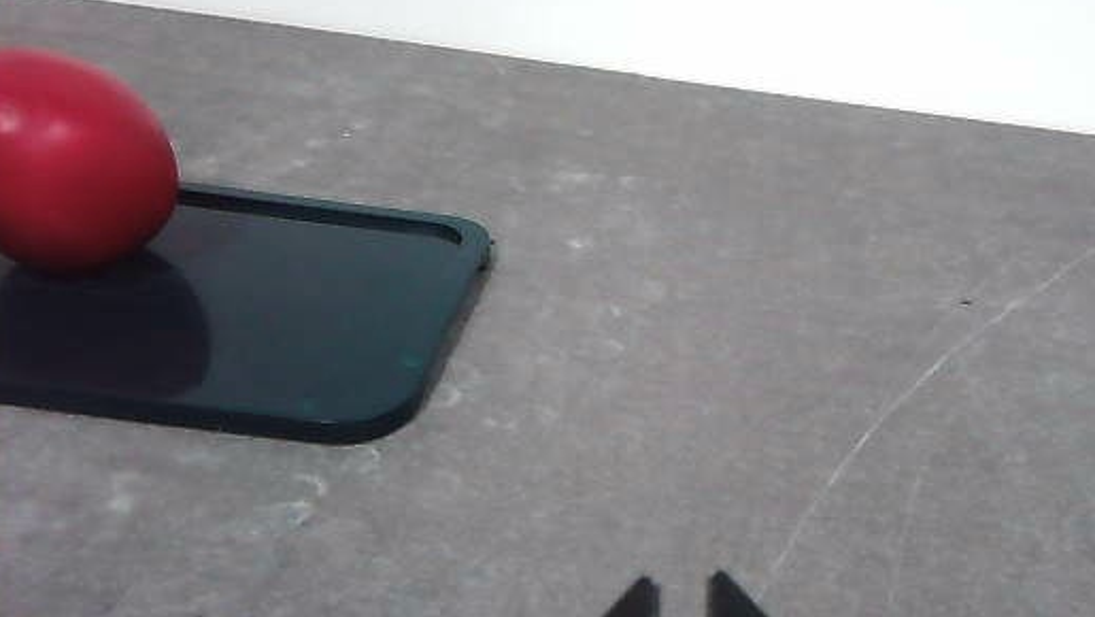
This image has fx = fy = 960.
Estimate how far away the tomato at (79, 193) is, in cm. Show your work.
True size ≈ 7.6 cm
Endpoints: (79, 62), (79, 269)
Apparent size = 269 − 62 = 207 px
Distance = focal length × true size / apparent size = 960 × 7.6 / 207 = 35.2 cm
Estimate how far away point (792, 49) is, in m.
0.676
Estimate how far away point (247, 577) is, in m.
0.263
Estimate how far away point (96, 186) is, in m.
0.343
